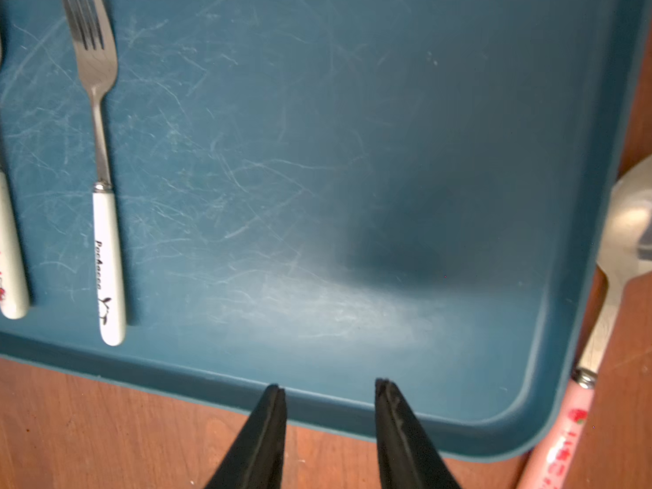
sideways offset of the fork @ (87, 18) from fingertips (m): 0.12 to the left
fingertips to the blue tray @ (366, 135) (m): 0.01 to the right, 0.06 up and 0.08 forward
Wrist-cam up/down from the tool axis toward the fork @ (87, 18): up
forward reach from the fingertips to the fork @ (87, 18) (m): 0.11
